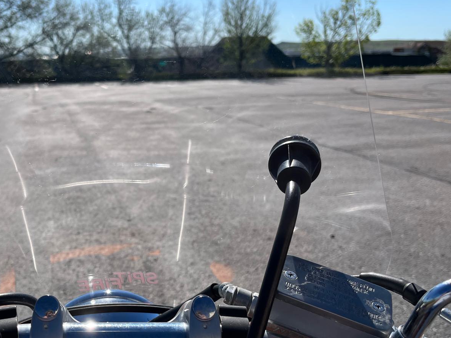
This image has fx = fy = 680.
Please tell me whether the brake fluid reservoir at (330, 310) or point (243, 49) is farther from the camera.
Point (243, 49).
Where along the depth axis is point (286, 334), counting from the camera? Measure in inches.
Its depth is about 19.8 inches.
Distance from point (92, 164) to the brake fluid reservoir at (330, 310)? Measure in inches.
Best guess: 12.6 inches.
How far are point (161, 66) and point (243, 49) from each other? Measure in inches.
Around 3.3 inches, point to point.
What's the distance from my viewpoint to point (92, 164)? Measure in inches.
Close to 28.4 inches.
